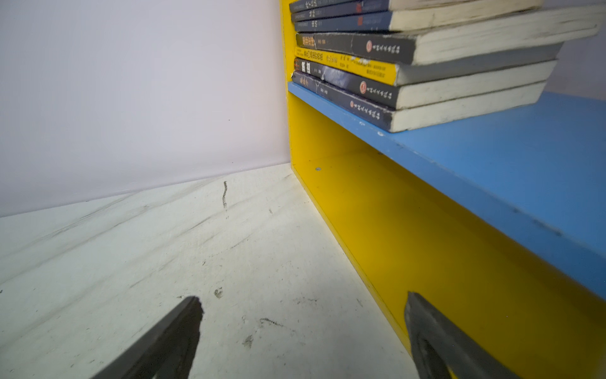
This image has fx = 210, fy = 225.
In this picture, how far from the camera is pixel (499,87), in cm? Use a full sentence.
In camera coordinates, pixel (499,87) has a depth of 15.3 cm.
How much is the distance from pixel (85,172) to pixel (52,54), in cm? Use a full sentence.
The vector from pixel (85,172) to pixel (52,54) has a length of 16.7 cm.
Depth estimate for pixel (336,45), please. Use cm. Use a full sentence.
The depth at pixel (336,45) is 18.4 cm.
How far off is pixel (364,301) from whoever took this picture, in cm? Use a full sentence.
Looking through the camera, pixel (364,301) is about 19.9 cm away.
